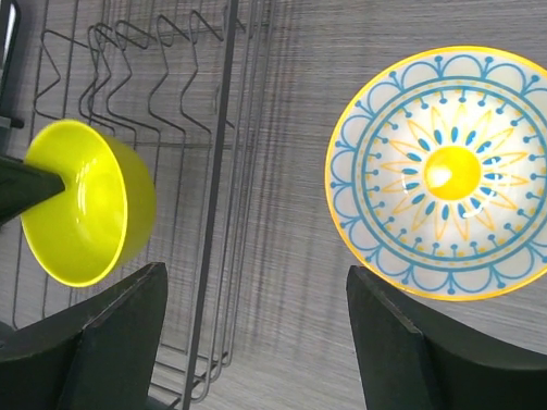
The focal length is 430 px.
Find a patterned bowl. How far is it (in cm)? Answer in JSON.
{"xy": [462, 178], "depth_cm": 24.1}
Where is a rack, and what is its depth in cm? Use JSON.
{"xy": [158, 61], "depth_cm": 44.5}
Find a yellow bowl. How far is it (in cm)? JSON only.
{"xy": [88, 230], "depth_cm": 34.3}
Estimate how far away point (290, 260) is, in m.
0.369
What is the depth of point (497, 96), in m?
0.212
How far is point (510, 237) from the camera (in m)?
0.220
